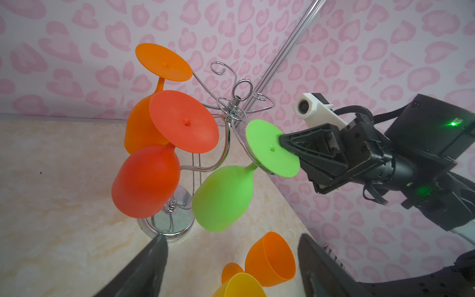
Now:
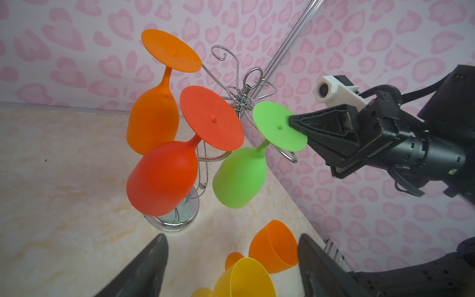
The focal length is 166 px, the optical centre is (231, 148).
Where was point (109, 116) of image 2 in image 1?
[106, 125]
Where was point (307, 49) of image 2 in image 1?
[304, 56]
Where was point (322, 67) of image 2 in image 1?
[319, 74]
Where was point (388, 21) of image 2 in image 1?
[383, 30]
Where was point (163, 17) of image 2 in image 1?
[160, 28]
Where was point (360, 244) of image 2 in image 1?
[358, 251]
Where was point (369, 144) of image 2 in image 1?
[360, 165]
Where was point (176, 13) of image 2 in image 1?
[173, 24]
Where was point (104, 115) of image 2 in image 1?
[101, 125]
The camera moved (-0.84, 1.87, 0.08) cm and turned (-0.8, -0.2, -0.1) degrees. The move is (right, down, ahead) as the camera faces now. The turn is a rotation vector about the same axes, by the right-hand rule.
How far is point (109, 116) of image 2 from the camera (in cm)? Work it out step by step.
Same point in image 1: (106, 125)
Lens distortion: small
Without the rotation = (106, 125) rotated by (0.8, 0.2, 0.1) degrees = (107, 122)
Shift in y = 122 - 116 = 6 px, too small to triangulate
Depth ≈ 50.8 cm
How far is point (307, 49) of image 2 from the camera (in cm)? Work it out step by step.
Same point in image 1: (304, 56)
Lens distortion: small, but non-square pixels can throw off triangulation
Depth ≈ 74.7 cm
